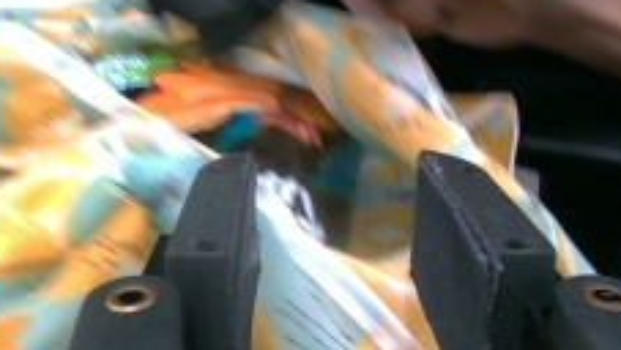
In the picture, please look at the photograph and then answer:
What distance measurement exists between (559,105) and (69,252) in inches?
11.74

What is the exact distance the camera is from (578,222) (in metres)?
0.384

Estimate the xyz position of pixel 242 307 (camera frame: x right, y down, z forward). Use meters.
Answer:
(-0.009, 0.017, 0.078)

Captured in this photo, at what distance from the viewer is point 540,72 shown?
371 mm

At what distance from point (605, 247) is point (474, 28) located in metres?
0.195

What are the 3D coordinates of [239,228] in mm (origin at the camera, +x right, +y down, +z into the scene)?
(-10, 7, 80)

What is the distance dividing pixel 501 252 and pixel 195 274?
0.037 m

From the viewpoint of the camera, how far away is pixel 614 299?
0.230 feet

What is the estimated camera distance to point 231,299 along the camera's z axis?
73 millimetres

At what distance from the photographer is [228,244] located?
0.243 feet

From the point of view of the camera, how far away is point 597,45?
11.71 inches

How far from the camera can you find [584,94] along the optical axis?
356 mm

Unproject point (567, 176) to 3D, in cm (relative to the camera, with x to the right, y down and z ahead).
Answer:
(14.2, 0.1, 33.6)

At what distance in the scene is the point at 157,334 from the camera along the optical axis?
0.062 m

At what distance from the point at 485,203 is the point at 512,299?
16 mm

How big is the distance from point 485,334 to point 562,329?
0.44 inches

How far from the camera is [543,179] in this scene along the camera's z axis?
0.374 meters
